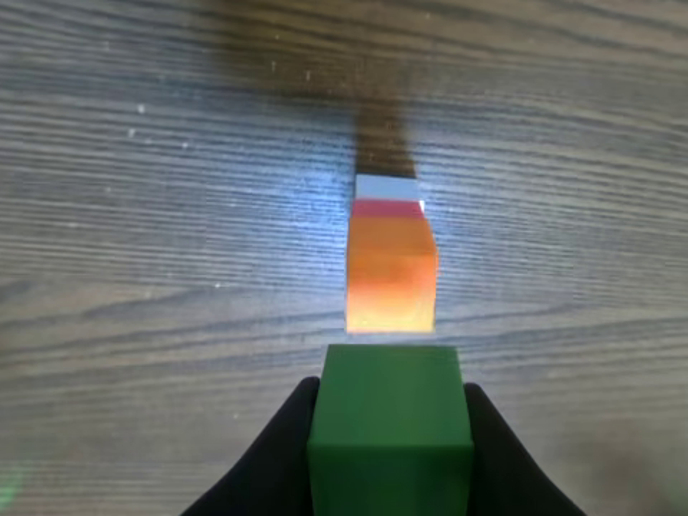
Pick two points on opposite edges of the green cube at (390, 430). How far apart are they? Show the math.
True span ≈ 2.6 cm
Endpoints: (311, 430), (469, 430)
Span in pixels = 469 - 311 = 158 px
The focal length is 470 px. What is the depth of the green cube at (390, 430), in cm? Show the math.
Distance from the camera = focal length × true span / span in pixels = 470 × 2.6 / 158 = 7.7 cm
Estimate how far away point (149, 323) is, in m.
0.223
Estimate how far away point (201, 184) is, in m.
0.193
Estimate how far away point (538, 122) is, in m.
0.191
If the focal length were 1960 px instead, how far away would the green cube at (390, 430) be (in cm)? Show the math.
Distance from the camera = focal length × true span / span in pixels = 1960 × 2.6 / 158 = 32.3 cm
